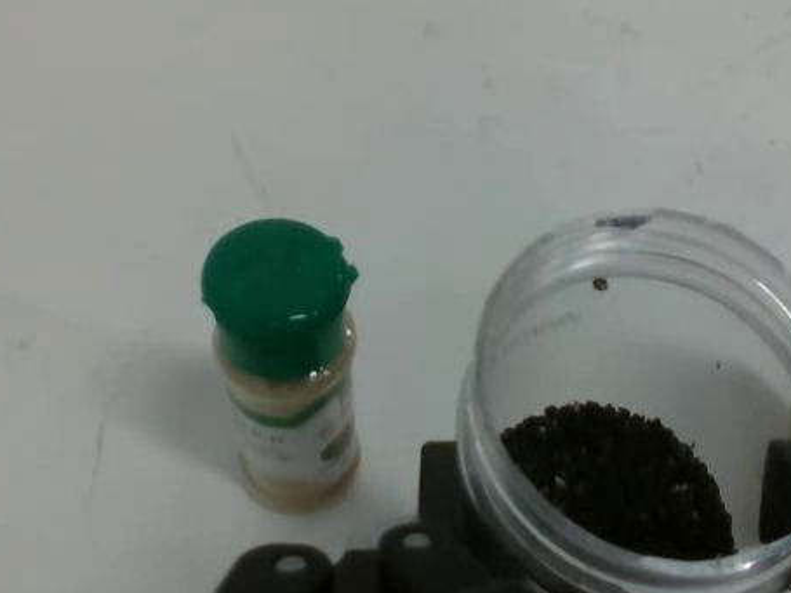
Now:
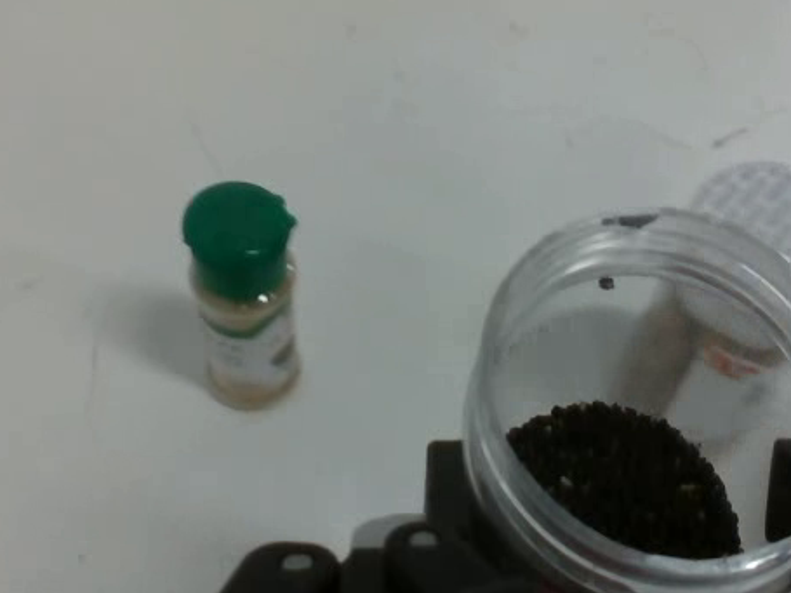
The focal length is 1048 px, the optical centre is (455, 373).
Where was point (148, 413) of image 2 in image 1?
[164, 513]
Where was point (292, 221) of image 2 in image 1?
[352, 273]
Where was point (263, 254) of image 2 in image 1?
[311, 319]
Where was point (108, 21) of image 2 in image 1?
[140, 24]
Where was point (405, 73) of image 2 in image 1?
[494, 85]
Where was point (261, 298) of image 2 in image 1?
[310, 375]
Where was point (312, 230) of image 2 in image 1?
[377, 277]
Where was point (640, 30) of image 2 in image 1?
[782, 33]
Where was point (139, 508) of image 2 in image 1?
out of view
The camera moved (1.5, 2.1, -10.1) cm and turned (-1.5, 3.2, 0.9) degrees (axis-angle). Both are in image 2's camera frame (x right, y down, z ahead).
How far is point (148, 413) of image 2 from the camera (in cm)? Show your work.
In image 1: (164, 513)
Lens distortion: small
With the camera's turn undone = (164, 513) rotated by (1.5, -3.2, -0.9) degrees = (103, 492)
Parallax in y = 492 - 413 = 79 px
Pixels from centre = 492 - 373 = 119 px
Depth = (focal length * move down - pixels from centre * move ahead) / parallax = (1048 * 2.1 - 119 * (-10.1)) / 79 = (2200.8 - (-1201.9)) / 79 = 3402.7 / 79 = 43.1 cm
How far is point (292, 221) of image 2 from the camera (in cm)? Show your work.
In image 1: (352, 273)
Lens distortion: small
With the camera's turn undone = (352, 273) rotated by (1.5, -3.2, -0.9) degrees = (290, 247)
Parallax in y = 247 - 221 = 26 px
Pixels from centre = 247 - 373 = -126 px
Depth = (focal length * move down - pixels from centre * move ahead) / parallax = (1048 * 2.1 - (-126) * (-10.1)) / 26 = (2200.8 - 1272.6) / 26 = 928.2 / 26 = 35.7 cm
